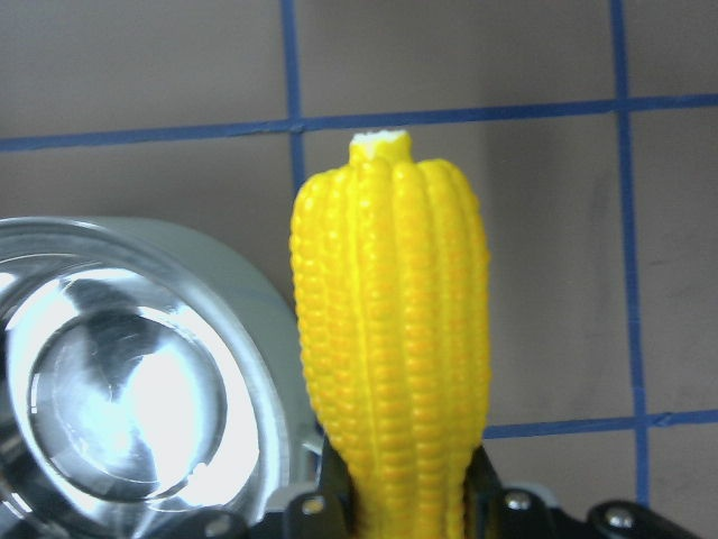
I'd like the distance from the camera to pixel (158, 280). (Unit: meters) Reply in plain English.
The range from the camera to pixel (158, 280) is 0.259 m.
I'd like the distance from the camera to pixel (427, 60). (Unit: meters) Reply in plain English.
The range from the camera to pixel (427, 60) is 0.380 m.
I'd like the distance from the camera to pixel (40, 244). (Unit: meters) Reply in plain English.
The range from the camera to pixel (40, 244) is 0.269 m.
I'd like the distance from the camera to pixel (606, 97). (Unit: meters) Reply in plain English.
The range from the camera to pixel (606, 97) is 0.382 m.
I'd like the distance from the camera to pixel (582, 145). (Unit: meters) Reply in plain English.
The range from the camera to pixel (582, 145) is 0.384 m.
